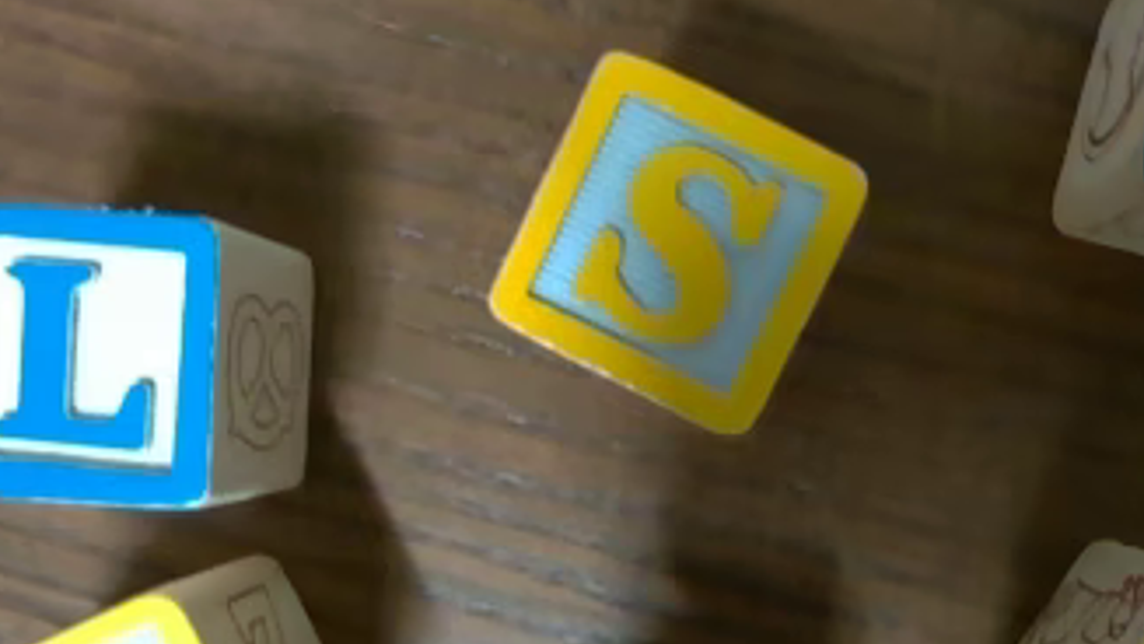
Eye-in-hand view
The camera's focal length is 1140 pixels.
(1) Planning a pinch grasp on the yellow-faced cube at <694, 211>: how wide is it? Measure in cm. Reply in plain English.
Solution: Around 2.9 centimeters across.
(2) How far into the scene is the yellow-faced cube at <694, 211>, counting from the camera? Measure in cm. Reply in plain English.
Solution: It's 11.3 centimeters away.
